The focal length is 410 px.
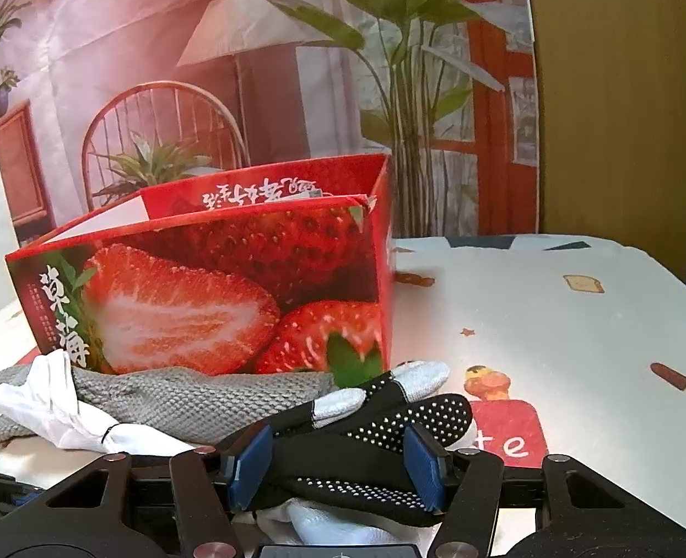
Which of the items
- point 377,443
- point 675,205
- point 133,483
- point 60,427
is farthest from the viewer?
point 675,205

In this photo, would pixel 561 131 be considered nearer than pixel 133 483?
No

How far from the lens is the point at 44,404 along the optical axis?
0.721 ft

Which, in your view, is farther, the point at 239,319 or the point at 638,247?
the point at 638,247

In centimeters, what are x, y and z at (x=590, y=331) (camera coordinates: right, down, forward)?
(21.3, 3.9, 30.6)

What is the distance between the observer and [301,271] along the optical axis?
23.2cm

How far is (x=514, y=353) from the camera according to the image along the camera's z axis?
292 millimetres

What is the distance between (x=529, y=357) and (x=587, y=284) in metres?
0.171

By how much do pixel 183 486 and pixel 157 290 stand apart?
0.671 feet

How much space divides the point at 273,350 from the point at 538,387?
0.593 ft

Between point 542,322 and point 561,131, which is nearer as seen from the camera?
point 542,322

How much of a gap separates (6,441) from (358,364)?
0.301m

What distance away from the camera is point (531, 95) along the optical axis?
595 mm

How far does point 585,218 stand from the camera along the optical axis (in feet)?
2.089

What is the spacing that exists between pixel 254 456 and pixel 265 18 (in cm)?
73.5

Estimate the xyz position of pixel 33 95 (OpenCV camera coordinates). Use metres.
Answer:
(-0.740, -0.483, 0.717)

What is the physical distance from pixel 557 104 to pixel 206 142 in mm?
630

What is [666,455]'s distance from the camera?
0.568ft

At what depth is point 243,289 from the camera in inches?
9.52

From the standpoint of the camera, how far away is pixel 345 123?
679 millimetres

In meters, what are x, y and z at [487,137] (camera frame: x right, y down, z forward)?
(0.242, -0.246, 0.640)

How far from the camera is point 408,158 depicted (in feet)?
2.242

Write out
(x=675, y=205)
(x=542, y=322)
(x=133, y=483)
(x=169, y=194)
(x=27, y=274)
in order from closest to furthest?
(x=133, y=483) < (x=27, y=274) < (x=542, y=322) < (x=169, y=194) < (x=675, y=205)
